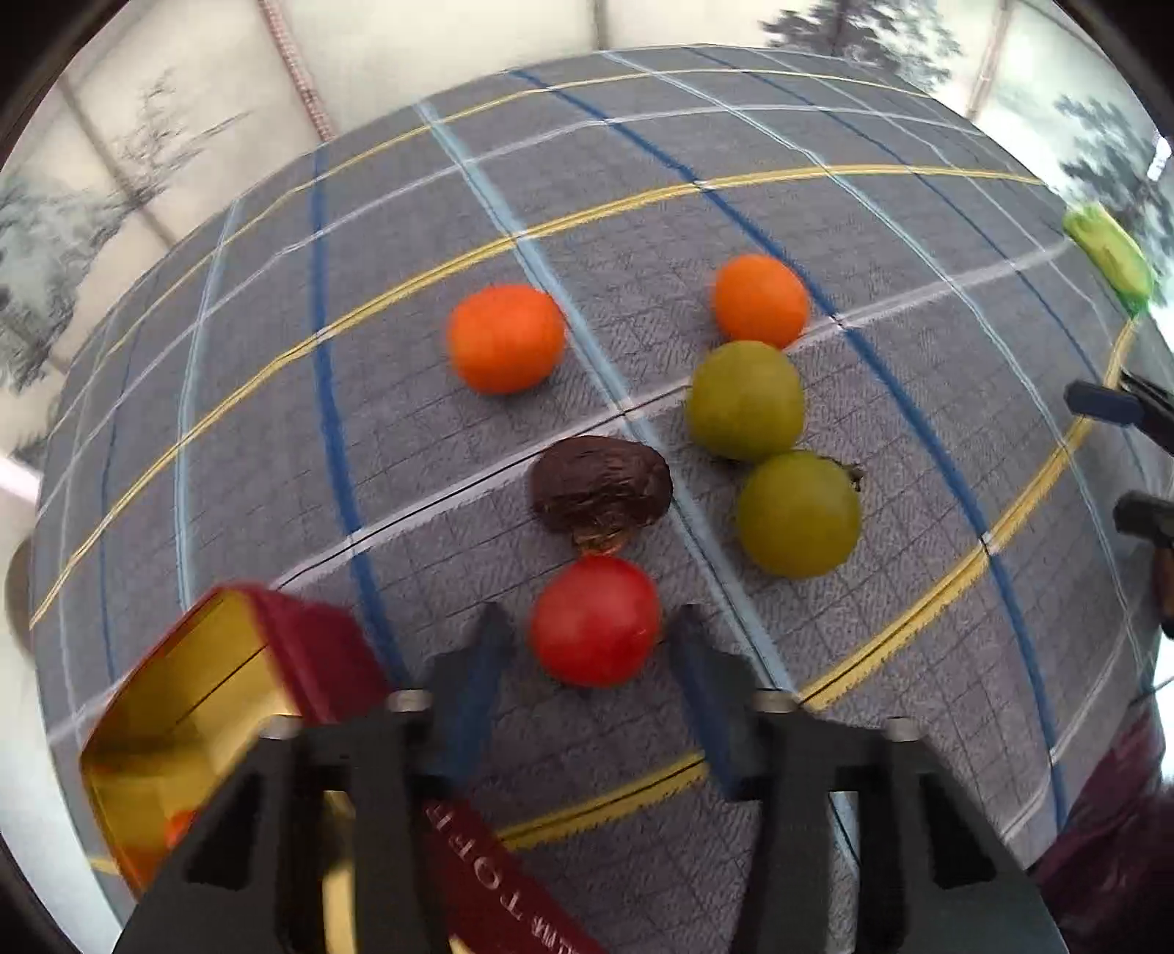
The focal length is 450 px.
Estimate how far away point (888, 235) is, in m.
0.181
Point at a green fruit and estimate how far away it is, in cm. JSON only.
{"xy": [743, 412], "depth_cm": 11.7}
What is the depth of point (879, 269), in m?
0.171
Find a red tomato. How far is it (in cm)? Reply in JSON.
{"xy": [596, 617], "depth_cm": 10.2}
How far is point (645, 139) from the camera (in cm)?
21.9
